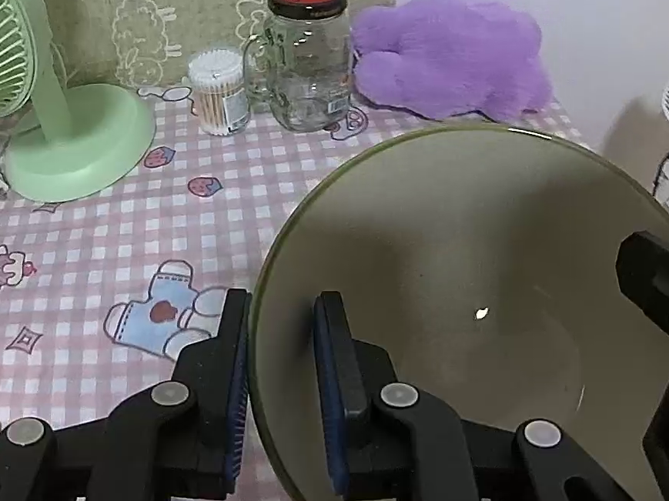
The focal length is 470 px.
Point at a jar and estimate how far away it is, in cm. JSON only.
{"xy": [299, 65], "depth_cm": 41.6}
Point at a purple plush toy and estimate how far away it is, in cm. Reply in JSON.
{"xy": [439, 54], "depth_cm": 44.4}
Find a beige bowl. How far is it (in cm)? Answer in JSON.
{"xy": [466, 245], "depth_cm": 14.1}
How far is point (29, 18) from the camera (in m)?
0.259
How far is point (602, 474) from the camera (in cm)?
4.8
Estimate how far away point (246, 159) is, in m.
0.450
